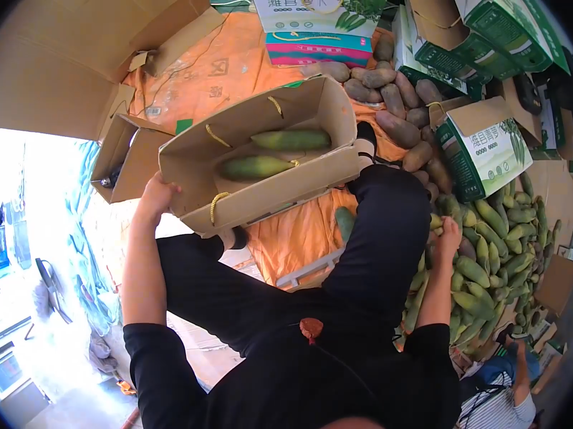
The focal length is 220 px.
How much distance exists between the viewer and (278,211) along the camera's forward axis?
71.9 centimetres

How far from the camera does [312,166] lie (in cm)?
36.1

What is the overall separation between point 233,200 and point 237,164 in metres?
0.233

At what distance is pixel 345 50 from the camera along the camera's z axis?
533 mm

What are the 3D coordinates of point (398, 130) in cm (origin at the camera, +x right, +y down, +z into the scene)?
(35.4, -26.2, 58.8)

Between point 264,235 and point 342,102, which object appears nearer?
point 342,102

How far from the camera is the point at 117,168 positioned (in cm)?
58.7

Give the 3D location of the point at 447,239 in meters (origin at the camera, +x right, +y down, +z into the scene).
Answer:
(0.390, 0.062, 0.425)

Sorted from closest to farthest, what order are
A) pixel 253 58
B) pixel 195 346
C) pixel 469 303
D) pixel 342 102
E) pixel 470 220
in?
pixel 342 102, pixel 469 303, pixel 470 220, pixel 253 58, pixel 195 346

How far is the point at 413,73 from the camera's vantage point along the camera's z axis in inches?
21.11

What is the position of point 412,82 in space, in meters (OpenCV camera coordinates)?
(0.439, -0.455, 0.561)

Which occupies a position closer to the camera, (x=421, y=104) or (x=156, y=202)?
(x=156, y=202)

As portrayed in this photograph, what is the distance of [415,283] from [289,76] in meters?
0.852

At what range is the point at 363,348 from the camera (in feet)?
1.216

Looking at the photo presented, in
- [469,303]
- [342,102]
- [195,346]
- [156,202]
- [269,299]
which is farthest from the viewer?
[195,346]

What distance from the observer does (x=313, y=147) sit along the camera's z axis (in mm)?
564

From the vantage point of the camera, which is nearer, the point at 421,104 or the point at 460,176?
the point at 460,176

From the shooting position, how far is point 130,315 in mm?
243

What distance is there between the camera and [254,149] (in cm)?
57.7

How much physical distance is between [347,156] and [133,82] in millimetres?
1025

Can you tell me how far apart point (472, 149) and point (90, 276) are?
1.837 metres

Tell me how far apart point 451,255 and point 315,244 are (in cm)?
44.4

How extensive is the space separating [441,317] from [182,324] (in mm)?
995
